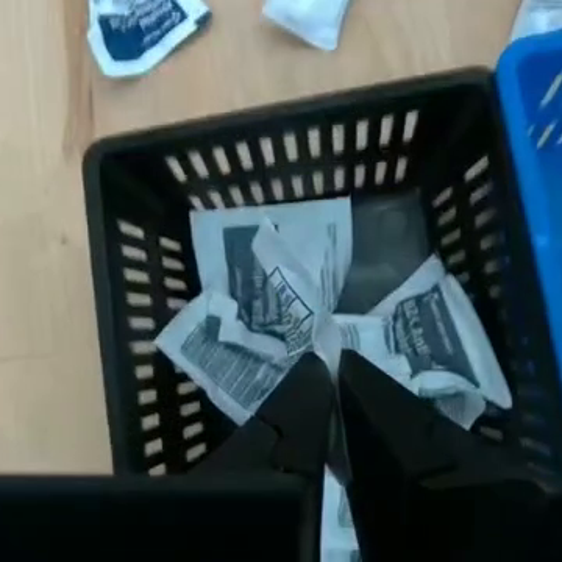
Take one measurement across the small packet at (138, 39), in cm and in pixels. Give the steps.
True span: about 3.8 cm
Endpoints: (88, 39), (186, 39)
Apparent span = 186 - 88 = 98 px
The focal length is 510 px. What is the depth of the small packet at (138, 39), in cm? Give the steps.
Depth = focal length * true span / apparent span = 510 * 3.8 / 98 = 19.8 cm
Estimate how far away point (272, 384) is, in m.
0.151
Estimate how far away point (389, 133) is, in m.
0.149
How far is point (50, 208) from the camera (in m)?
0.193
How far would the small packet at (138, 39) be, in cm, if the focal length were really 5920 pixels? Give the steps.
Depth = focal length * true span / apparent span = 5920 * 3.8 / 98 = 229.6 cm
